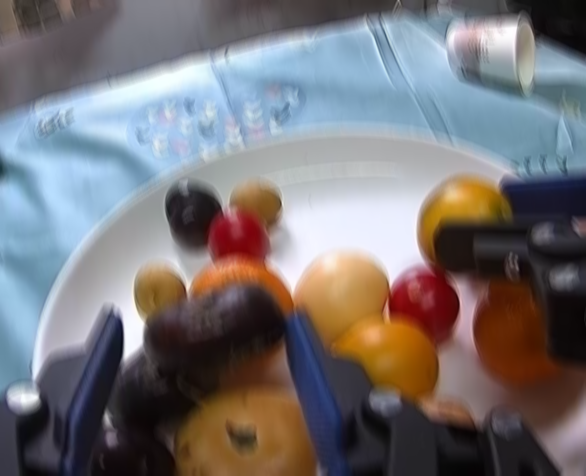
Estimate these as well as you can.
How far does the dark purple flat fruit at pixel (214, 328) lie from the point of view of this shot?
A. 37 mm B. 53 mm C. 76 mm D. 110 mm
D. 110 mm
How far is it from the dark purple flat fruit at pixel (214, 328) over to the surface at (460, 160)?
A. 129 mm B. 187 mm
B. 187 mm
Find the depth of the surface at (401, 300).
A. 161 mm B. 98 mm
A. 161 mm
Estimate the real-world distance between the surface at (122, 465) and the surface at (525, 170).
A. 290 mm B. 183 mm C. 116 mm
A. 290 mm
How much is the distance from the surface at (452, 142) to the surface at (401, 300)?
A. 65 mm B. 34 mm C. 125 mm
C. 125 mm
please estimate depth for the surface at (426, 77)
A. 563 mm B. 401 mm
B. 401 mm
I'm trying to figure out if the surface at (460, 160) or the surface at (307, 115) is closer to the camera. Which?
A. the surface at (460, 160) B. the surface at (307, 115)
A. the surface at (460, 160)
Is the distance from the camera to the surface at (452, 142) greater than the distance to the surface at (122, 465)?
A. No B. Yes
B. Yes
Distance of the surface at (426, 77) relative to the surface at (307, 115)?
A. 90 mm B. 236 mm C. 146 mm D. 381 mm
C. 146 mm
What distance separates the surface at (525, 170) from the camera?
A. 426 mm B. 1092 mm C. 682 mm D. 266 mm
D. 266 mm
